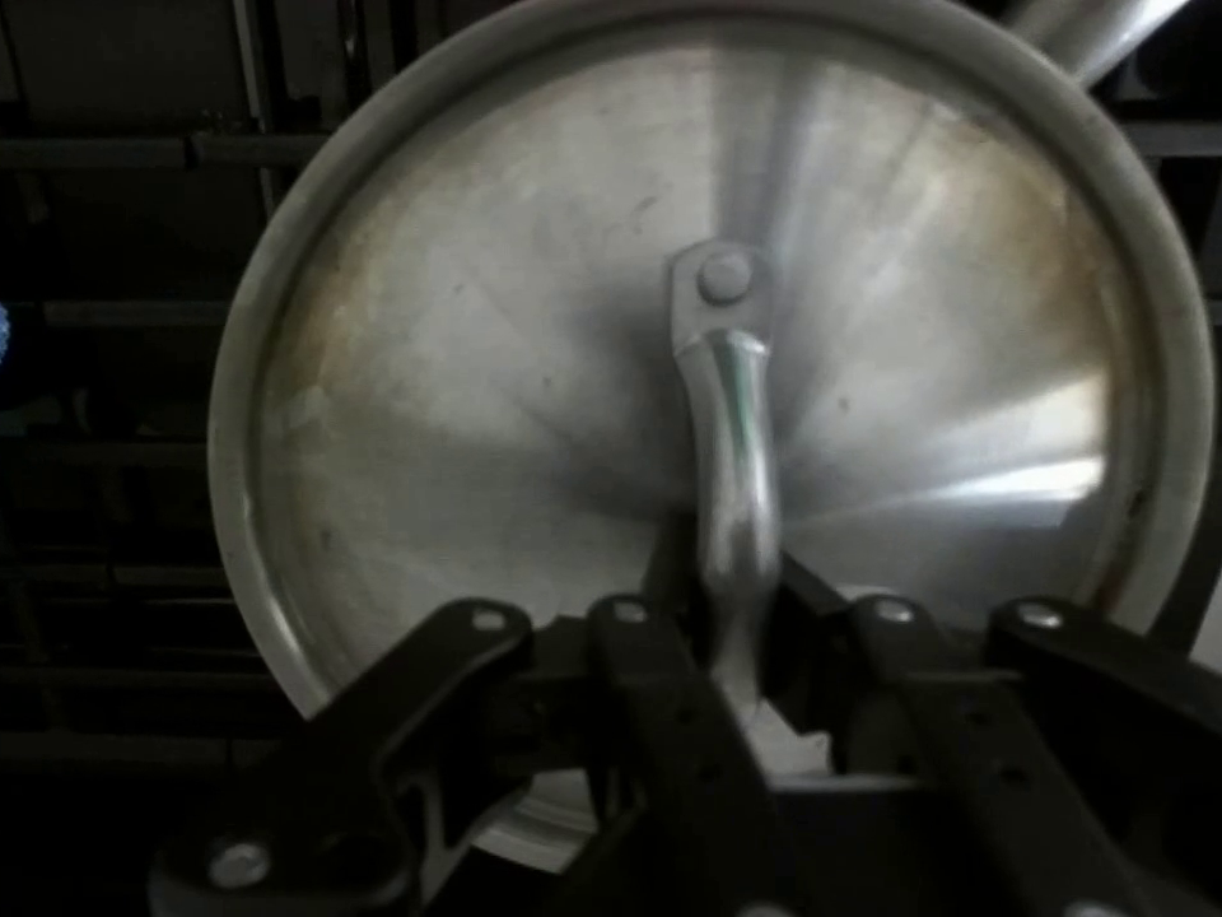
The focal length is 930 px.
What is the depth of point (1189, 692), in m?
0.108
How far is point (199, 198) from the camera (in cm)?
29.9
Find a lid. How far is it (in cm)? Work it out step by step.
Position in the image: (455, 454)
Edge pixels: (215, 378), (1192, 276)
Size in pixels = sqrt((1192 - 215)^2 + (378 - 276)^2) = 982 px
Actual size ≈ 18.2 cm
Depth = focal length * actual size / size in pixels = 930 * 18.2 / 982 = 17.2 cm
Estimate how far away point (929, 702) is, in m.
0.099
